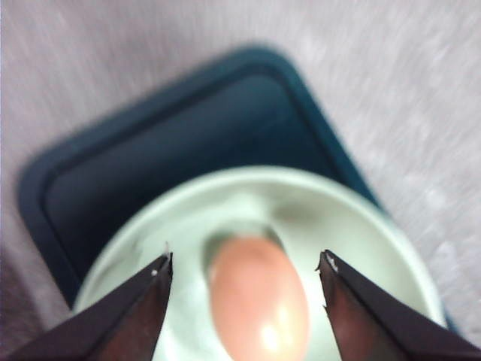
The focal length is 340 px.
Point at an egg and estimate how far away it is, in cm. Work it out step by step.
Location: (259, 311)
Endpoints: (210, 298), (305, 298)
Size in pixels = 305 − 210 = 95 px
Real size ≈ 4.3 cm
Depth = focal length × real size / size in pixels = 340 × 4.3 / 95 = 15.4 cm
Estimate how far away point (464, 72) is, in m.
0.209
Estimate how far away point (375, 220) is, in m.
0.128
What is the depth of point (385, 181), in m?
0.196
